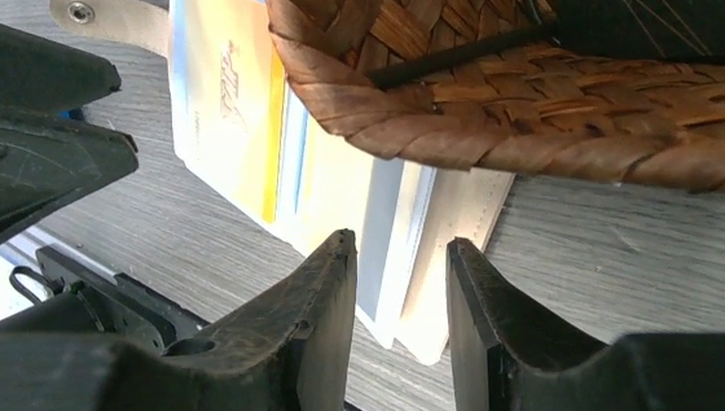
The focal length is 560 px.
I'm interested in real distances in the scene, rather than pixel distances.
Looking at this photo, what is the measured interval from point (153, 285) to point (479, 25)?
1.017 ft

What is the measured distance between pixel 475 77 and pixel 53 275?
0.465m

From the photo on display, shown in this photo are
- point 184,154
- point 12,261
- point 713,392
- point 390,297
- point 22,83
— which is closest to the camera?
point 713,392

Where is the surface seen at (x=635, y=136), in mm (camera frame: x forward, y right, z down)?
(54, 27, -7)

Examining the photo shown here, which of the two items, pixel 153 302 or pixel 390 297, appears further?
pixel 153 302

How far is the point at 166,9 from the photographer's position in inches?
9.46

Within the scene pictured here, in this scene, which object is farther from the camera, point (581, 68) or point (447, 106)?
point (581, 68)

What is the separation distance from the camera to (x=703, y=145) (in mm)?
49

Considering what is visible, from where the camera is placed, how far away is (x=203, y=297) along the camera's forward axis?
318 mm

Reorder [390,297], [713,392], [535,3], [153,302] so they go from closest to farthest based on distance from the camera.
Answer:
[713,392], [535,3], [390,297], [153,302]

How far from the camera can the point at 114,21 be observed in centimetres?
24.8

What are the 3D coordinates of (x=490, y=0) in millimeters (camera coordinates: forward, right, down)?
(110, 26, -42)

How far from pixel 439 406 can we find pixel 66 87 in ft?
0.630

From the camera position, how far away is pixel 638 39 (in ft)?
0.338

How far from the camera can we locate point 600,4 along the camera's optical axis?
0.108 meters

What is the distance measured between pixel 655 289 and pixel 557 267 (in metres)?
0.026

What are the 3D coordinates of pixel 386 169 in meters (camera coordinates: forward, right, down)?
(0.168, 0.008, -0.011)

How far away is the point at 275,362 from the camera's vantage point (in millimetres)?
68

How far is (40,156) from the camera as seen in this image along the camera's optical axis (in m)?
0.175

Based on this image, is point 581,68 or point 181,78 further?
point 181,78

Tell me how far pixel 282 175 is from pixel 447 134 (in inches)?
5.84

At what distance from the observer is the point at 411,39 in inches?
3.62

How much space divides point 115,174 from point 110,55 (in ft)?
0.430
